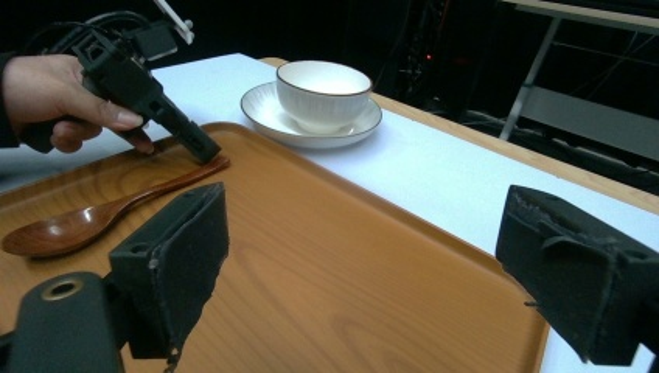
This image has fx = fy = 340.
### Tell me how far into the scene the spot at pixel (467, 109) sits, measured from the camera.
approx. 181.0 cm

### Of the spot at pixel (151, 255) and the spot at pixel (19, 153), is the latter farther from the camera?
yes

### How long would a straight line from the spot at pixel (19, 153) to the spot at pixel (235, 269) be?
approx. 27.1 cm

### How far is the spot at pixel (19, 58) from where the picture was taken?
approx. 27.4 cm

